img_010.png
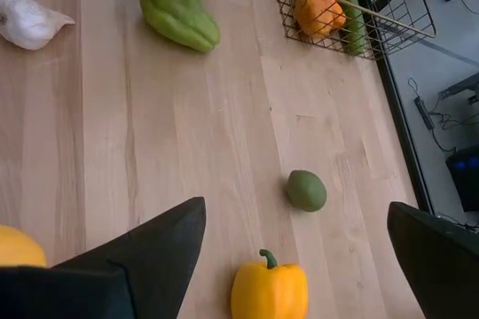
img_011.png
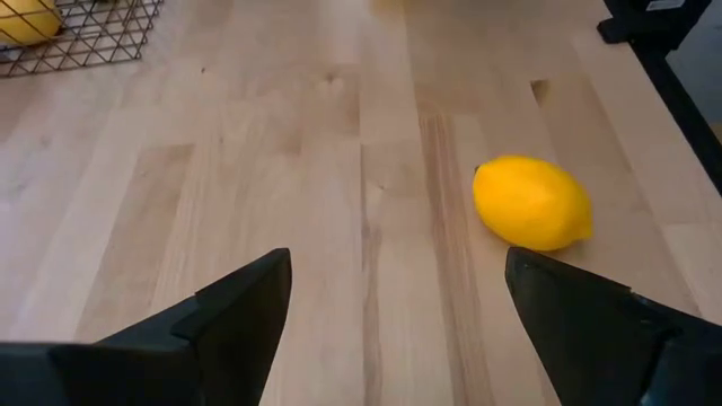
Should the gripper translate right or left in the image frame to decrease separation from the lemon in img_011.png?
right
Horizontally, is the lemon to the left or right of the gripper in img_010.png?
left
